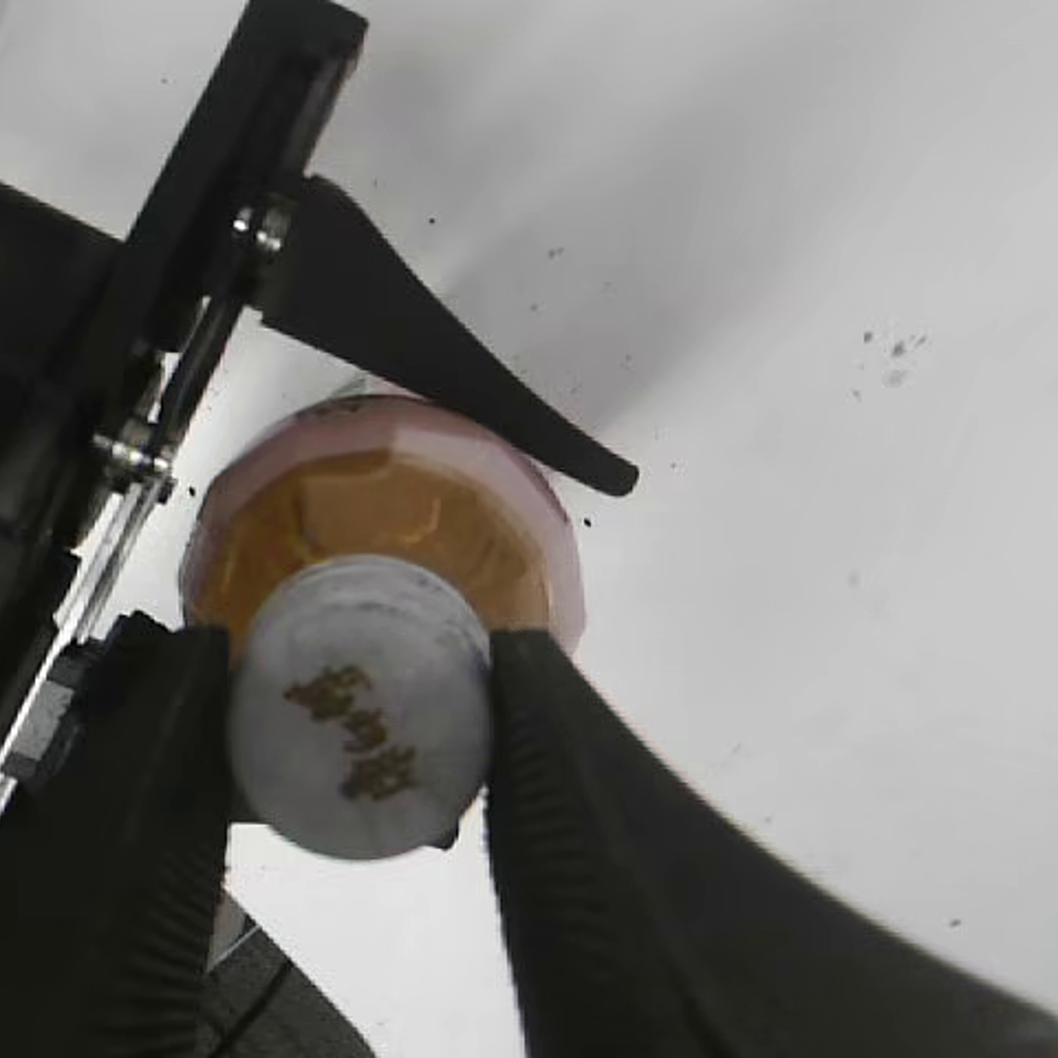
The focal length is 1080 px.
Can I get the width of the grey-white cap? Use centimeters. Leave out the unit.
2.6

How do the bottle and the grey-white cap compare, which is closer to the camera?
grey-white cap

